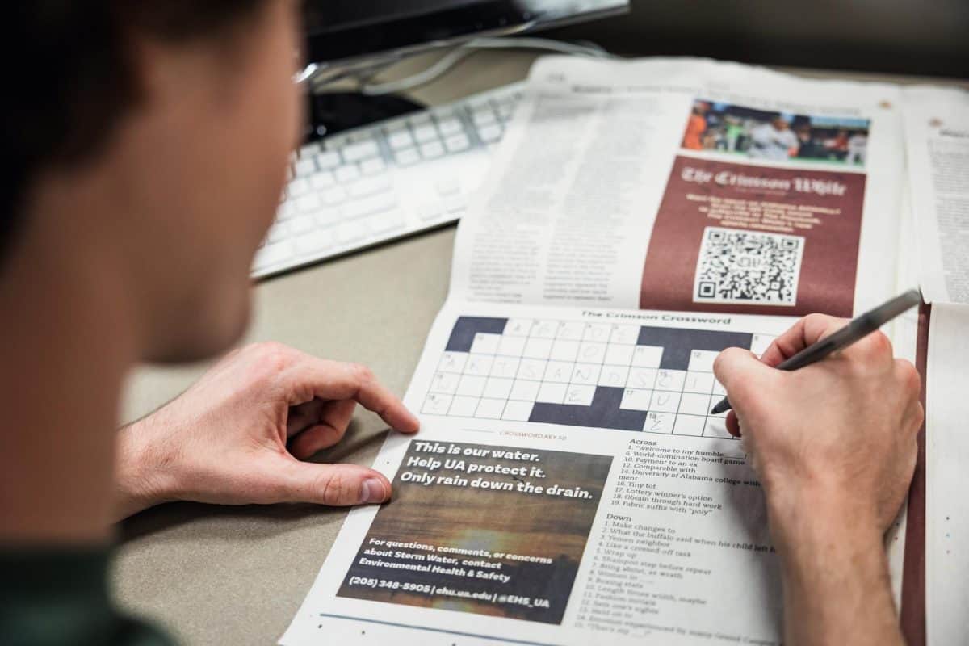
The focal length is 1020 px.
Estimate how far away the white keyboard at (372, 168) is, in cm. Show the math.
Endpoints: (254, 275), (522, 83)
True span: about 33.3 cm
Span in pixels = sqrt((522 - 254)^2 + (275 - 83)^2) = 330 px
Depth = focal length * true span / span in pixels = 1020 * 33.3 / 330 = 102.9 cm
